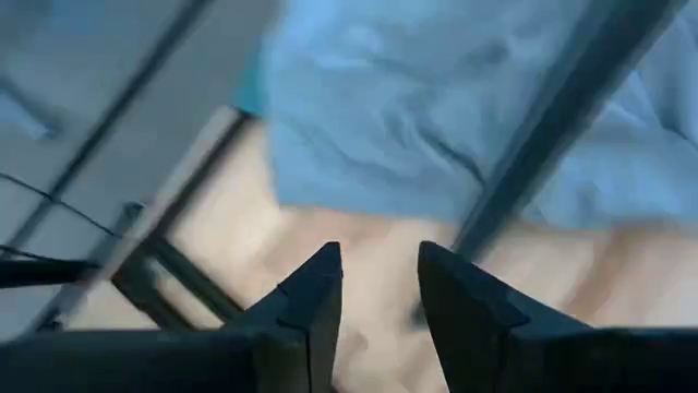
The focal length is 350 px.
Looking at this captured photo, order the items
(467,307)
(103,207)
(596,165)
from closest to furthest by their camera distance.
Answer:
(467,307), (596,165), (103,207)

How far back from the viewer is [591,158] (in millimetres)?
311

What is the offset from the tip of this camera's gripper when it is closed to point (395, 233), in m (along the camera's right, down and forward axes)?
(0.040, 0.020, 0.298)

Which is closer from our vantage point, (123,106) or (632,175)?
(632,175)

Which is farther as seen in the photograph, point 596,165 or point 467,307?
point 596,165

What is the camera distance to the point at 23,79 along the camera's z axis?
154.1 cm

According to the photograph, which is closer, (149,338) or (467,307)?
(149,338)

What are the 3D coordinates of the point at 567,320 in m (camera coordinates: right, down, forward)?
(0.038, 0.021, 0.061)

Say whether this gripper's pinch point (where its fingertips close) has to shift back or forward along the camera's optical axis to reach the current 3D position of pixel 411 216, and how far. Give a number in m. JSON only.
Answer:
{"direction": "forward", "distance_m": 0.267}

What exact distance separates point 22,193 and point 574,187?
1889 mm

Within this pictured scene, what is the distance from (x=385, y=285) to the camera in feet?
1.30

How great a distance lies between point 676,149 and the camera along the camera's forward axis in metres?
0.32

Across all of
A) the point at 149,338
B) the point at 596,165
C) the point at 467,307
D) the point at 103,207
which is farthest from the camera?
the point at 103,207

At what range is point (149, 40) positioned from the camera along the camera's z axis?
1.48 meters

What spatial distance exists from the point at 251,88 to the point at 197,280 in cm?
24.5

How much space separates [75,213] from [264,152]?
1334 millimetres

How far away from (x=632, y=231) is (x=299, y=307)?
42.7 cm

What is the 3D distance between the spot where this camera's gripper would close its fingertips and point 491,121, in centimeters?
27.6

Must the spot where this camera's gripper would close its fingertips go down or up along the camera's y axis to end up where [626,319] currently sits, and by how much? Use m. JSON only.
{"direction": "down", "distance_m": 0.103}

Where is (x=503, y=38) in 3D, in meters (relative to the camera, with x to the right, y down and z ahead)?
(0.139, -0.147, 0.320)

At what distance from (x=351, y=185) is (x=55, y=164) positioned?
62.74 inches

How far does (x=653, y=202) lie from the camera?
1.072 feet

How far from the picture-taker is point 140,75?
1.45 metres

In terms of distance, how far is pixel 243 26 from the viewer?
1.41 m

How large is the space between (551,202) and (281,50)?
1.128ft

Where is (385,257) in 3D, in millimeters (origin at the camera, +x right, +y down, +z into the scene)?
(39, 66, 404)

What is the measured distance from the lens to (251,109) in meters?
0.44
